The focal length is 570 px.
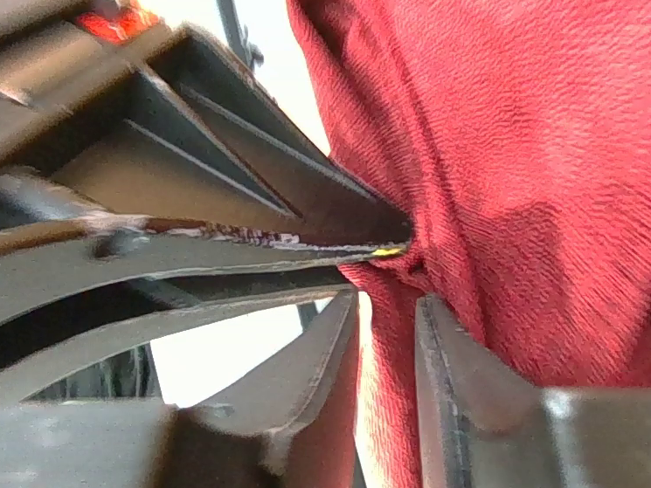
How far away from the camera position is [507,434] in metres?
0.042

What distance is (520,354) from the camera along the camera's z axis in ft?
0.434

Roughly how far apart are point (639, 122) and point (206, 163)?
0.095 metres

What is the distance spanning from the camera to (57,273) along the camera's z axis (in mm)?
106

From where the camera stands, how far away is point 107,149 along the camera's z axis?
0.425 feet

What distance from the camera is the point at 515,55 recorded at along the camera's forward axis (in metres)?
0.117

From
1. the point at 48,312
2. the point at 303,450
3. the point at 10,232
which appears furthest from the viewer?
the point at 48,312

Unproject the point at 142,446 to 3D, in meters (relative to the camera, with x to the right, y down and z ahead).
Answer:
(-0.012, 0.013, 0.038)

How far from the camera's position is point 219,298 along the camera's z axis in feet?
0.473

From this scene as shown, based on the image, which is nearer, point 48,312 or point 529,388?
point 529,388

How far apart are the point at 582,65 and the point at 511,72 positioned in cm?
1.9

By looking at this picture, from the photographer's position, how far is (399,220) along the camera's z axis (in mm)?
158

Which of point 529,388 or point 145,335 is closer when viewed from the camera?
point 529,388

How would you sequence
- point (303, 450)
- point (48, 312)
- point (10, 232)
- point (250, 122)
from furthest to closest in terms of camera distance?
point (250, 122) → point (48, 312) → point (10, 232) → point (303, 450)

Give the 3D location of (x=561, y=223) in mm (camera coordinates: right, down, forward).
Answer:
(50, -4, 115)

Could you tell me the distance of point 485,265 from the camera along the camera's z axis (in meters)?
0.137

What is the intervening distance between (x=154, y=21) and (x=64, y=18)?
0.021 meters

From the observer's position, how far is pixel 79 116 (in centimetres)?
11.9

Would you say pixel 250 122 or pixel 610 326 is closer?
pixel 610 326

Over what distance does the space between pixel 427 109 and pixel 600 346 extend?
0.073 metres

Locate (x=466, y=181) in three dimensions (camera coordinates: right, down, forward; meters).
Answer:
(0.036, -0.016, 0.139)

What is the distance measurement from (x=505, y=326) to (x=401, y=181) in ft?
0.163
